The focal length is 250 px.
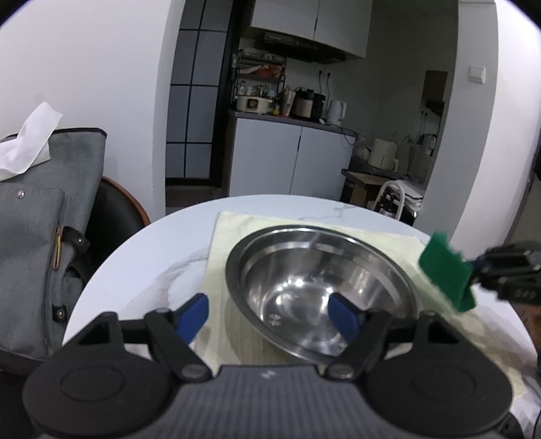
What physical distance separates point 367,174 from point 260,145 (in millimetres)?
790

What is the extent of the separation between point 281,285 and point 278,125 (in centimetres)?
164.0

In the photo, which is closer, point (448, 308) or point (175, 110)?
point (448, 308)

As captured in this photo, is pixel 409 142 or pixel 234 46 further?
pixel 409 142

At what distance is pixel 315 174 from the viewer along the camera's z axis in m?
1.908

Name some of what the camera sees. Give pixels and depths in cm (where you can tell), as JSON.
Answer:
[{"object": "grey bag", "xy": [34, 236]}, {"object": "steel bowl", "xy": [304, 270], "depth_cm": 22.1}, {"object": "round white marble table", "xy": [135, 257], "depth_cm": 23.4}]

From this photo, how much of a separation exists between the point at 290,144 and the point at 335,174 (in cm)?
48.1

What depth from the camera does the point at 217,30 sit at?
1.511 metres

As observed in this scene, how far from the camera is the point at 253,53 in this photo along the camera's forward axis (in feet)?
5.348

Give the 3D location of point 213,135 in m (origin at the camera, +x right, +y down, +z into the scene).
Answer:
(-0.473, -0.907, 2.035)

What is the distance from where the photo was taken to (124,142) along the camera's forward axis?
424 mm

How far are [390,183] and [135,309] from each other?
4.040ft

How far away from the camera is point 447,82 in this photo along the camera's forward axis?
4.566 ft

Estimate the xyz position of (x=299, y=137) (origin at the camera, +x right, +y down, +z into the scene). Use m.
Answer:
(0.233, -0.737, 1.710)

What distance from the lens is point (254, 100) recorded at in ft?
5.022

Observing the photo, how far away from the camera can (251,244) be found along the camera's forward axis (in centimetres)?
19.5

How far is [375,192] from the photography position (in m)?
1.410

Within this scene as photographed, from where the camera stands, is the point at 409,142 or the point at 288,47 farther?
the point at 409,142
